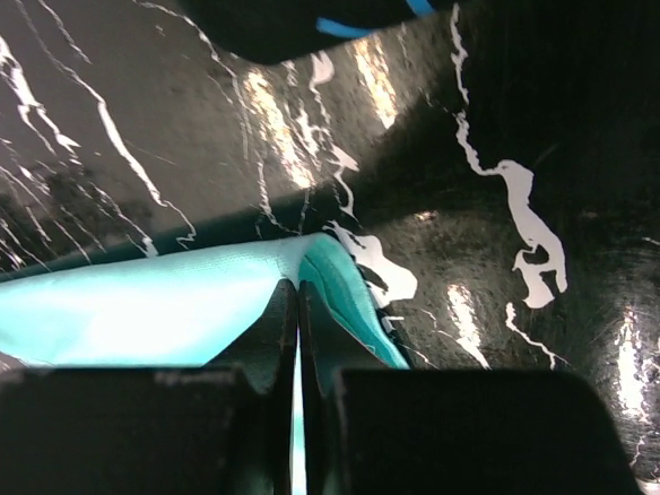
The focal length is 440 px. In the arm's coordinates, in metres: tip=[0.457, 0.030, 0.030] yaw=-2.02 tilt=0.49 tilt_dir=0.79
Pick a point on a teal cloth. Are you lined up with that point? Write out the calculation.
Teal cloth: pixel (174, 309)
Where the gripper would land: (312, 268)
Offset right in the picture ≈ -0.081 m
Offset up in the picture ≈ -0.070 m
Picture right, in the arm's axes = (cos(yaw), sin(yaw)) = (cos(-2.02), sin(-2.02)) = (-0.434, -0.901)
Picture up, in the arm's axes = (-sin(yaw), cos(yaw)) = (0.901, -0.434)
Move = offset right × picture right + offset up × picture up = -0.081 × (-0.434, -0.901) + (-0.070) × (0.901, -0.434) = (-0.028, 0.103) m
Goal = tip + move = (0.457, 0.030) + (-0.028, 0.103) = (0.429, 0.133) m
Distance to move = √((-0.028)² + 0.103²) = 0.107 m
Lined up (within 0.02 m)? 0.107 ≥ 0.02, so no
